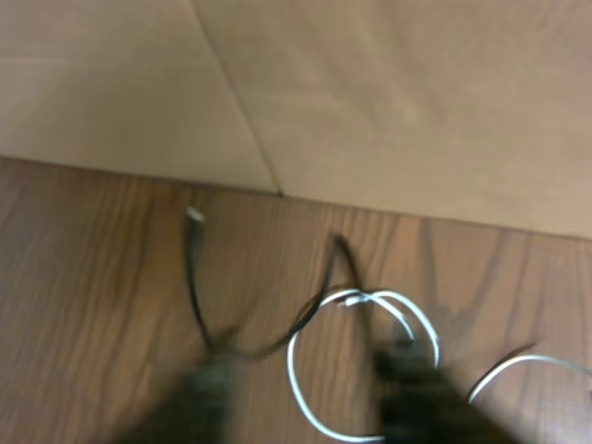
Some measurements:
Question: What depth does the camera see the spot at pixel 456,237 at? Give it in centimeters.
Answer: about 32.1 cm

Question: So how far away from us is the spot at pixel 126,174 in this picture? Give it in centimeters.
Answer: about 38.6 cm

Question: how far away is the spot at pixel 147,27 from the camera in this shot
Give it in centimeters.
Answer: about 17.7 cm

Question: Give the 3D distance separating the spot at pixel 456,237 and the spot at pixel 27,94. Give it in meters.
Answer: about 0.329 m

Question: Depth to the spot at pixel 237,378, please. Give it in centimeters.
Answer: about 31.2 cm

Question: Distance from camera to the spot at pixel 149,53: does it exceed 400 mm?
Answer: no

